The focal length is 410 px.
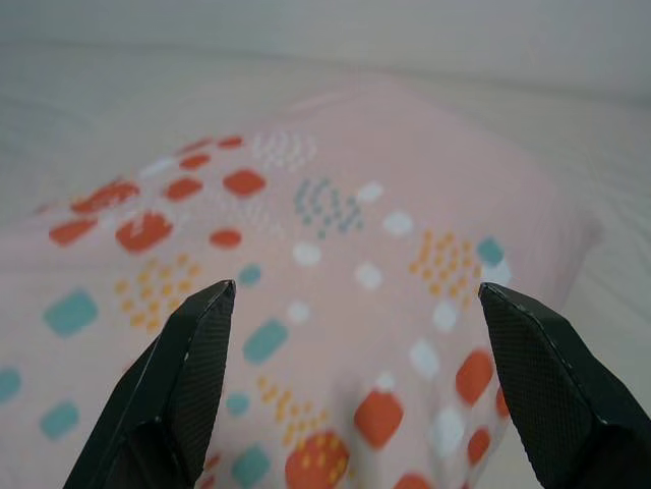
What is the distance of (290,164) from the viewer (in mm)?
314

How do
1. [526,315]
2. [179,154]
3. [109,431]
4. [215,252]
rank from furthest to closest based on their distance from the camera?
[179,154]
[215,252]
[526,315]
[109,431]

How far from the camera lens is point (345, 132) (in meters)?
0.355

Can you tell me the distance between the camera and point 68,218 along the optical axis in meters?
0.268

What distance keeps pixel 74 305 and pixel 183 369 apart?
7.42 inches

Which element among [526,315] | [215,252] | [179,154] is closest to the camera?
[526,315]

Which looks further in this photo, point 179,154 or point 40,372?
point 179,154

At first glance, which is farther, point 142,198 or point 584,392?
point 142,198

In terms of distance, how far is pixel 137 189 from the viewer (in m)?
0.290

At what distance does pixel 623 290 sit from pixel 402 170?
1.177 feet

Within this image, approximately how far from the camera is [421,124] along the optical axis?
391mm

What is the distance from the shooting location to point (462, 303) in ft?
0.914

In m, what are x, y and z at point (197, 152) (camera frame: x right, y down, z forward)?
(-0.098, -0.067, 0.322)

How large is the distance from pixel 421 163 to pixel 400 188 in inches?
1.73

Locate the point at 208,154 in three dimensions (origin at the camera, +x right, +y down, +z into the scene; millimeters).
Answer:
(-88, -65, 316)

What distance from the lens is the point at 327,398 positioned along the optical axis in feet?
0.717

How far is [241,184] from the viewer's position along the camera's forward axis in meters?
0.293

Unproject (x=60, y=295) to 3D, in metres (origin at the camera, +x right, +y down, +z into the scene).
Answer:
(-0.145, 0.031, 0.228)

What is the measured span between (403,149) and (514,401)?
287mm

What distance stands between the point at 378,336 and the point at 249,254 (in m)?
0.093

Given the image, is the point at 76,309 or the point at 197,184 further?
the point at 197,184

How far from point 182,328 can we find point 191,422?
0.017 meters

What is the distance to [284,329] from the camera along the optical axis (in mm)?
234
